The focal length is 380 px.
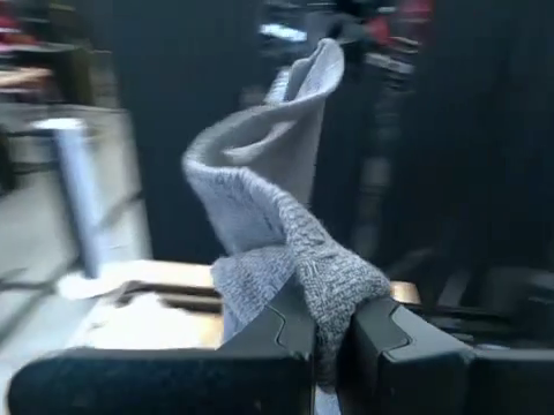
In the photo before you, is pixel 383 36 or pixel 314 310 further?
pixel 383 36

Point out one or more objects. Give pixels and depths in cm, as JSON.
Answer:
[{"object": "towel", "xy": [312, 271], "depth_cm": 8.3}]

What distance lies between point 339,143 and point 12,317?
197.8 centimetres

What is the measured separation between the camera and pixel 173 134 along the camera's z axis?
1.413 meters

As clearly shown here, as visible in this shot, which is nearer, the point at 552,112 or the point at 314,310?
the point at 314,310

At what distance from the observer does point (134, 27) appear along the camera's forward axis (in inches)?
49.36

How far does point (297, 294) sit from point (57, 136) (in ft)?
6.742

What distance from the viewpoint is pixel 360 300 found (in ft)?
0.248

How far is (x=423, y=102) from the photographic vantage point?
1.017m

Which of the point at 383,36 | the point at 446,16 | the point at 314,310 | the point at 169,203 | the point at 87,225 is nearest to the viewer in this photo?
the point at 314,310

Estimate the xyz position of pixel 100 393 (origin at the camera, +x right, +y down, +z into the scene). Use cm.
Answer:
(-1.6, 1.7, 3.5)

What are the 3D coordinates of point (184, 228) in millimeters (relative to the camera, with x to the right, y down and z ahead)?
(-394, 91, 1606)

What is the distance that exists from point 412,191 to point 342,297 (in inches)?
43.82

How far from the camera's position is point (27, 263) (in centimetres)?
244.1

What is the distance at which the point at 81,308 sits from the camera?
208.9 cm

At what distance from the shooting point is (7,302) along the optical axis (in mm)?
2114

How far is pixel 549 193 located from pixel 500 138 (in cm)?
22.9

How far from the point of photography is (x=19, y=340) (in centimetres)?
186.9
